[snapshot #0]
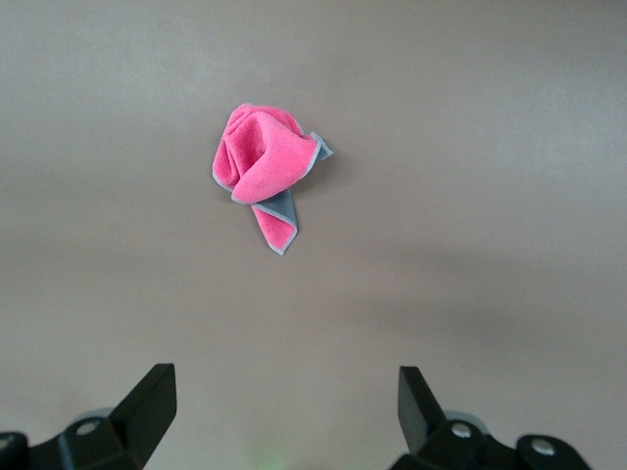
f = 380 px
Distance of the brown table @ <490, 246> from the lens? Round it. The camera is 53 cm from the brown table @ <490, 246>.
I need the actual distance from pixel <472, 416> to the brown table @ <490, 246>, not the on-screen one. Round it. The distance is about 28 cm.
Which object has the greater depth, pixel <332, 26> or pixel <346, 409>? Pixel <346, 409> is farther.
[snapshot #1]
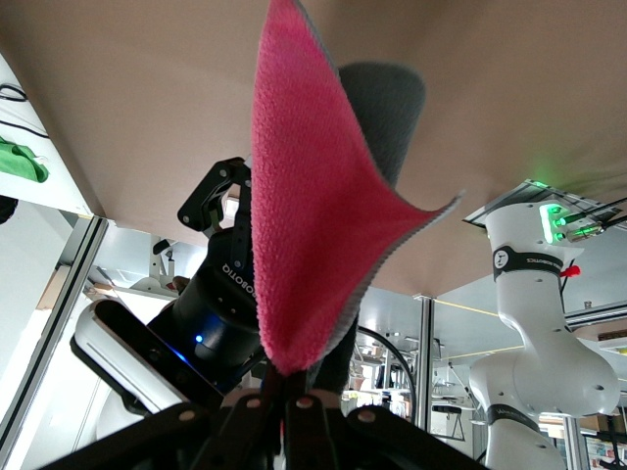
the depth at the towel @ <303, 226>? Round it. About 16 cm from the camera.
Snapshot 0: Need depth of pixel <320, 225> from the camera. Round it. Roughly 54 cm from the viewpoint.
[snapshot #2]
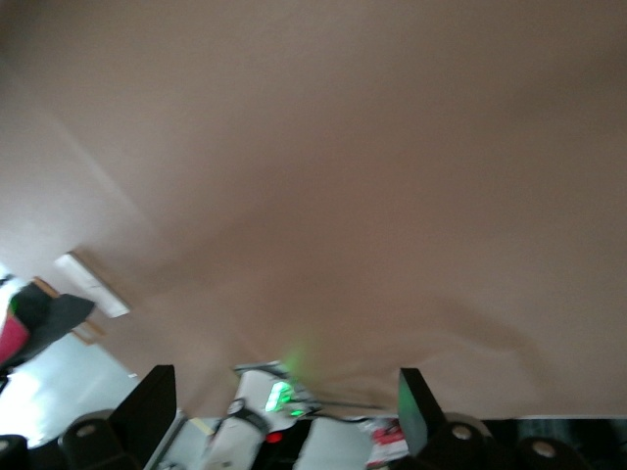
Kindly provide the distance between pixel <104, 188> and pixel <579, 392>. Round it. It's about 105 cm.
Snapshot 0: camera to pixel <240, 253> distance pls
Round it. The depth is 55 cm.
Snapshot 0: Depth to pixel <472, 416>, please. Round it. Pixel <472, 416> sits about 60 cm away.
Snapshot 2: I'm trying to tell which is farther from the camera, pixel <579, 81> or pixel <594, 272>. The more distant is pixel <594, 272>.
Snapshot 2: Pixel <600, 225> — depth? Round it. Depth: 51 cm.
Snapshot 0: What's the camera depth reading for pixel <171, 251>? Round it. It's 55 cm away.
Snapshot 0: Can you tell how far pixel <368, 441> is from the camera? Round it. It's roughly 61 cm from the lens.
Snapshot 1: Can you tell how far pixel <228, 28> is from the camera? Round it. I'd say 51 cm.
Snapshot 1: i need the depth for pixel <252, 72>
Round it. About 57 cm from the camera.
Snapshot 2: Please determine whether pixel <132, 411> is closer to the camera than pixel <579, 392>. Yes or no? Yes.
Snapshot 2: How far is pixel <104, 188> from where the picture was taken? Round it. Estimated at 83 cm.
